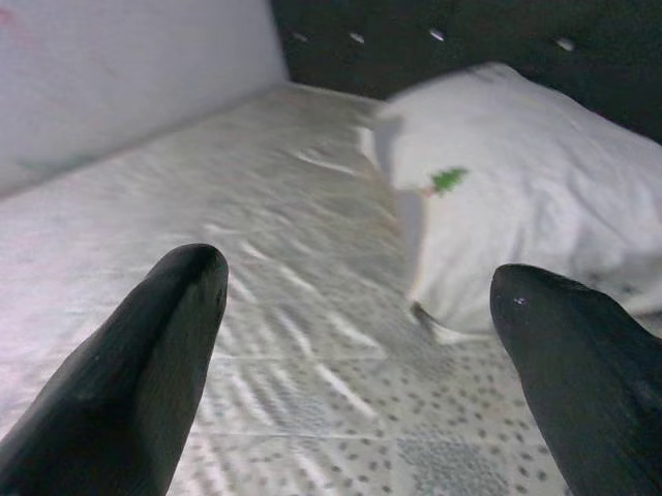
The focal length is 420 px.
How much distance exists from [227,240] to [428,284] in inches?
16.14

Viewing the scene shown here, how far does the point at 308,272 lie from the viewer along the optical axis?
630mm

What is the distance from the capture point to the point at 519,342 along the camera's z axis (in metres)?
0.09

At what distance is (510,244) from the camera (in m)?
0.43

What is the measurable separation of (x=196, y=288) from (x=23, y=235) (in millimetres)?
1059

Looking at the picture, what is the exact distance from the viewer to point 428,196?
1.705 ft

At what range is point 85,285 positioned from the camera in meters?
0.71

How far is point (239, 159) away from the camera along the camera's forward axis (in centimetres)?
101.3

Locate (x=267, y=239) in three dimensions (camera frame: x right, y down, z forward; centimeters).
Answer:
(-11.8, -1.6, 72.0)

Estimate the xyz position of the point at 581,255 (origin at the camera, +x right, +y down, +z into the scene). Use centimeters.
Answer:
(24.6, 0.7, 41.8)

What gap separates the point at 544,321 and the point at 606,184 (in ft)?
1.42

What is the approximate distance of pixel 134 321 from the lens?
6.9cm

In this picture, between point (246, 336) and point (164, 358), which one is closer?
point (164, 358)

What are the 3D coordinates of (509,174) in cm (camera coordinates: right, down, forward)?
(19.5, -8.4, 47.1)

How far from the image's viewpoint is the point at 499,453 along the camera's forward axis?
375 millimetres

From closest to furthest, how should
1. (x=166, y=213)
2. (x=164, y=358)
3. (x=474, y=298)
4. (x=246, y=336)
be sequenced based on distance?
(x=164, y=358) < (x=474, y=298) < (x=246, y=336) < (x=166, y=213)

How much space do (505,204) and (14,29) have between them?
121.9 centimetres

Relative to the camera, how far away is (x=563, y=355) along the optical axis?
74 mm

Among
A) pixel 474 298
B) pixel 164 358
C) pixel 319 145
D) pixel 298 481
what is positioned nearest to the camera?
pixel 164 358

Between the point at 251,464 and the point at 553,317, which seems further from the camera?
the point at 251,464

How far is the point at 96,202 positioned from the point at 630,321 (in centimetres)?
109.9

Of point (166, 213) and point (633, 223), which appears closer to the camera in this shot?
point (633, 223)

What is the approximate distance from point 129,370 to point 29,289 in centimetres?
85.1
